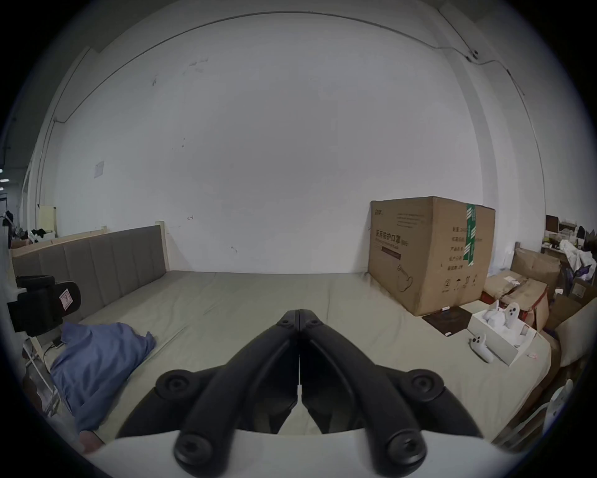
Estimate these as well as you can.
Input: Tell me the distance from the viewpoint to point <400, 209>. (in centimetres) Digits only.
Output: 75.9
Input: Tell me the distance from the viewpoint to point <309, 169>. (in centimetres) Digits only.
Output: 106.1
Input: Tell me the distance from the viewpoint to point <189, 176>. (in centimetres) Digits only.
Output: 104.0
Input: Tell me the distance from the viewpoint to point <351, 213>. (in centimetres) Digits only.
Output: 111.4
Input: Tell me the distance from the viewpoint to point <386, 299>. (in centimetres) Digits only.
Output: 75.1
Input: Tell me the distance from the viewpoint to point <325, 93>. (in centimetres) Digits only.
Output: 96.3
